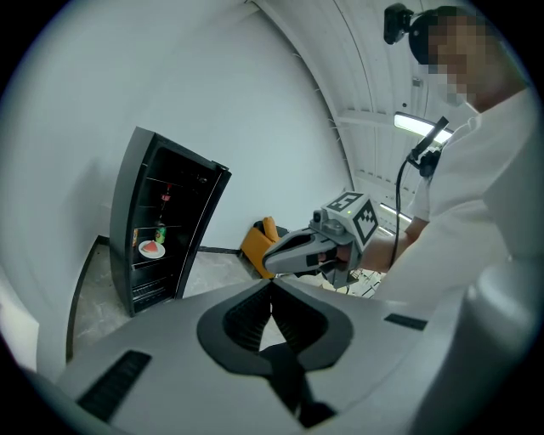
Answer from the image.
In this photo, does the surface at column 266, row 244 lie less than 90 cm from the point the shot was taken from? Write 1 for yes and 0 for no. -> 0
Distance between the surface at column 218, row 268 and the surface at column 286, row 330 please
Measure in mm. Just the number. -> 1574
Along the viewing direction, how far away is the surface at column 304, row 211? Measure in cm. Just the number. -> 249.8
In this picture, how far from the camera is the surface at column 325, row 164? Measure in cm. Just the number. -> 219.7
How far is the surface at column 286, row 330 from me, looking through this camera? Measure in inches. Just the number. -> 3.2
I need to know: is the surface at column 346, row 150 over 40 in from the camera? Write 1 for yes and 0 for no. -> 1
